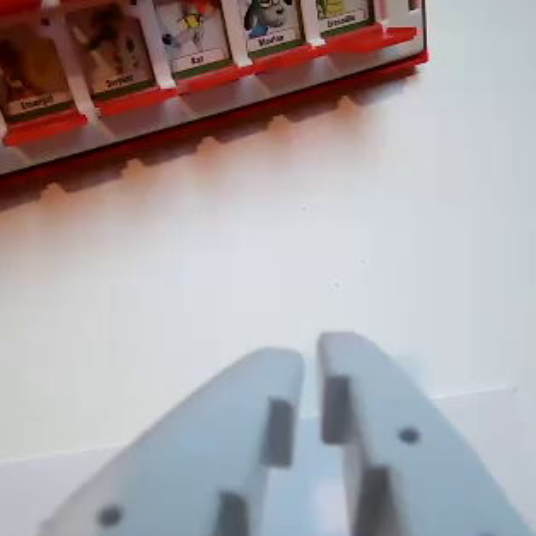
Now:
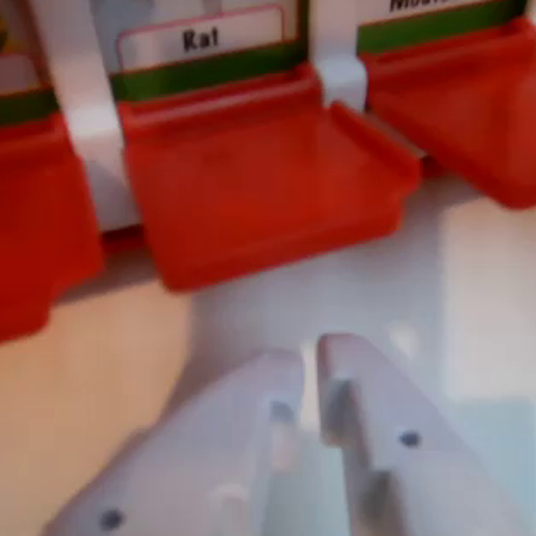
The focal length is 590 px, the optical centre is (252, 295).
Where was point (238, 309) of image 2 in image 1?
[224, 165]
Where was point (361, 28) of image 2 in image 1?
[249, 53]
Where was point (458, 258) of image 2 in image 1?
[312, 139]
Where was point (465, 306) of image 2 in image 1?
[317, 156]
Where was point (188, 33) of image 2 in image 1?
[193, 59]
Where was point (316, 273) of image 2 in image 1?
[254, 150]
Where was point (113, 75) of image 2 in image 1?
[170, 75]
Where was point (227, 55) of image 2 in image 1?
[206, 65]
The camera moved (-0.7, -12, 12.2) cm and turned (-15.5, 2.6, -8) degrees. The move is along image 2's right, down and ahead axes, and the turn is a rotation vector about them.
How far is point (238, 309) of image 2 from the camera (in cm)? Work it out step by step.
Same point in image 1: (224, 165)
Lens distortion: small
With the camera's turn undone = (224, 165) rotated by (15.5, -2.6, 8) degrees = (225, -23)
Shift in y = -23 - 309 = -332 px
Pixels from centre = -23 - 295 = -318 px
Depth = (focal length * move down - pixels from centre * move ahead) / shift = (590 * (-12) - (-318) * 12.2) / (-332) = (-7080 - (-3879.6)) / (-332) = -3200.4 / (-332) = 9.6 cm
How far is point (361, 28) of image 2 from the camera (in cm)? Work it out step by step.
Same point in image 1: (249, 53)
Lens distortion: small
With the camera's turn undone = (249, 53) rotated by (15.5, -2.6, 8) degrees = (271, -162)
Shift in y = -162 - 28 = -190 px
Pixels from centre = -162 - 295 = -457 px
Depth = (focal length * move down - pixels from centre * move ahead) / shift = (590 * (-12) - (-457) * 12.2) / (-190) = (-7080 - (-5575.4)) / (-190) = -1504.6 / (-190) = 7.9 cm
